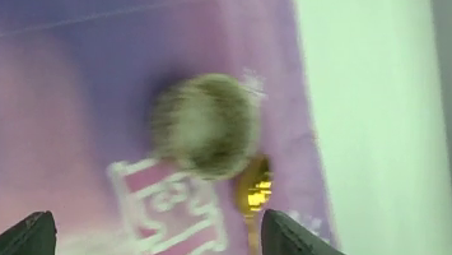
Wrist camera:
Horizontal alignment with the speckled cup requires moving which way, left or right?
right
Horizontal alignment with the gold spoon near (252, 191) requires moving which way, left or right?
right
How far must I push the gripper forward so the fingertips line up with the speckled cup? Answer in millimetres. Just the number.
178
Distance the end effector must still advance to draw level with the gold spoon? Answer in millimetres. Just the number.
146
